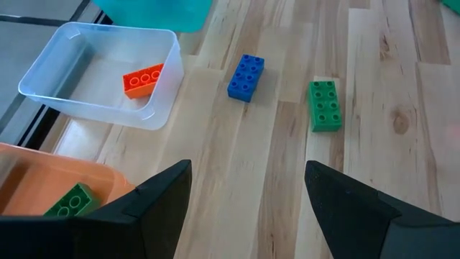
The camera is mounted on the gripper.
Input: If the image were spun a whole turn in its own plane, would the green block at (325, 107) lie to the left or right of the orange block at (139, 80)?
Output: Right.
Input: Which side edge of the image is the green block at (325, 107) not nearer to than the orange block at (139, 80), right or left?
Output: Left.
